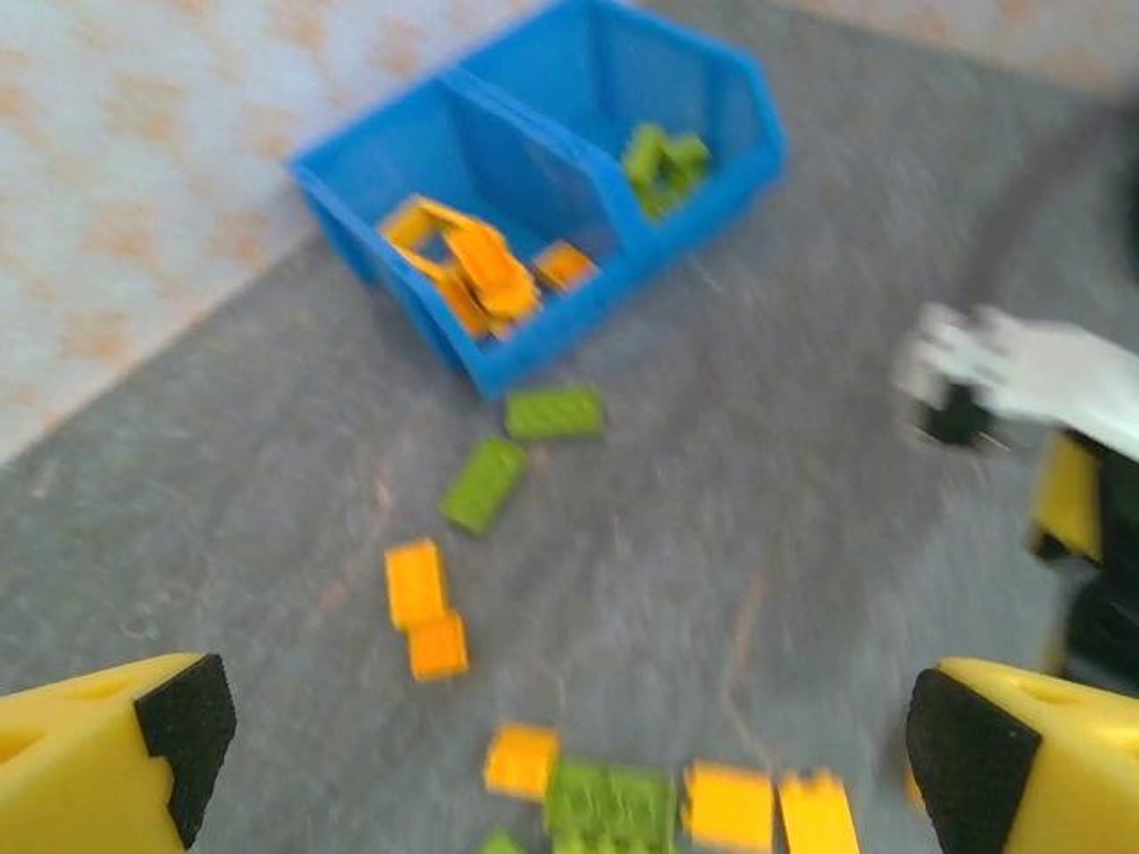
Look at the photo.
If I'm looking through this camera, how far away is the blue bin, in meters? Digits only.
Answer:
0.526
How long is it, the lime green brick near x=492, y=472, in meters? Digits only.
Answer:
0.068
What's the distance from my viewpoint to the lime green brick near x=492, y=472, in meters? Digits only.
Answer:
0.473
